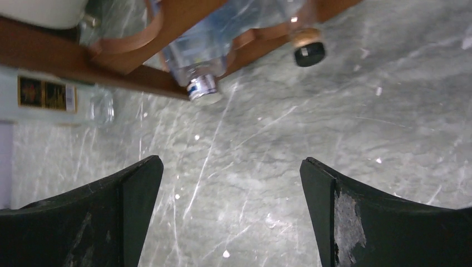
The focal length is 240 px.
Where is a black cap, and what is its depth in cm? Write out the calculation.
Location: (310, 54)
Endpoints: (295, 59), (324, 50)
Apparent size = sqrt((324 - 295)^2 + (59 - 50)^2) = 30 px
Real size ≈ 2.6 cm
Depth = focal length * real size / apparent size = 240 * 2.6 / 30 = 20.8 cm
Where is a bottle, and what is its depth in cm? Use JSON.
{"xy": [43, 97], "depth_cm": 33.5}
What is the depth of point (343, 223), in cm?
9.0
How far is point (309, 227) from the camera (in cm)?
26.3
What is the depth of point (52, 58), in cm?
18.5
